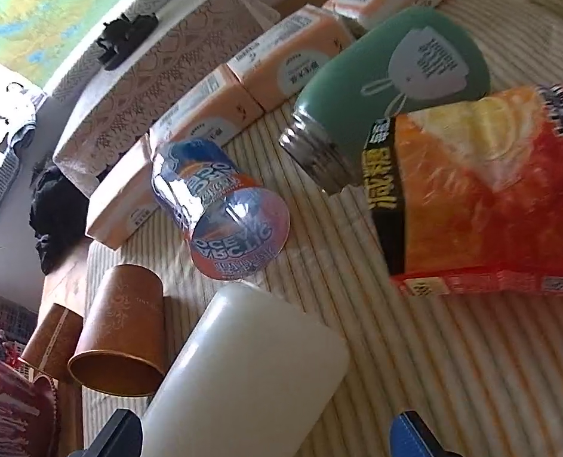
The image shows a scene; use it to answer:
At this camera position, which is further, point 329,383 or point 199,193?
point 199,193

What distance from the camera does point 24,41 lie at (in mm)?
1199

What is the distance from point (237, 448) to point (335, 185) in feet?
0.476

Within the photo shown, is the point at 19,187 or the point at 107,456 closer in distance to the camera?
the point at 107,456

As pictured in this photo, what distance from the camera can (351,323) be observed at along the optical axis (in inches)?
7.62

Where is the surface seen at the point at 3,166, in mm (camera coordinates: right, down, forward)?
(-1436, -428, 1529)

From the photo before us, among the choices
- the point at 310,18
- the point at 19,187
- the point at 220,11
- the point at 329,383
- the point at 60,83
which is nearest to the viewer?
the point at 329,383

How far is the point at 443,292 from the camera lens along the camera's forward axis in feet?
0.473

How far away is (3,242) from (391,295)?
244.0 cm

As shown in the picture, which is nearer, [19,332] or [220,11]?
[220,11]

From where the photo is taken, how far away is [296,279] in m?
0.230

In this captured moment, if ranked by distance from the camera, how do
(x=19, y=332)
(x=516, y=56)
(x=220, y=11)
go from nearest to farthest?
(x=516, y=56) → (x=220, y=11) → (x=19, y=332)

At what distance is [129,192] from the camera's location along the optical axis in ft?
1.183

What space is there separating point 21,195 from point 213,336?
6.926 ft

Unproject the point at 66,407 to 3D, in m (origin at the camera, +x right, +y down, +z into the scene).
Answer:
(-0.271, 0.209, 0.361)

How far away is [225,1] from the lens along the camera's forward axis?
2.683 feet

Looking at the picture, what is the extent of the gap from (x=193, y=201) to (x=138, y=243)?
0.597 feet

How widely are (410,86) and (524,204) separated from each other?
0.321 feet

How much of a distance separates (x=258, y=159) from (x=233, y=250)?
11.8 centimetres

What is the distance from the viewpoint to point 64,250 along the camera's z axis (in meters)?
1.439

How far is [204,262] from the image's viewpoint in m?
0.226

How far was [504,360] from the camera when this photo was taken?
0.139m

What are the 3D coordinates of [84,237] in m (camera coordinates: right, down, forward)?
(-0.791, 0.004, 1.346)
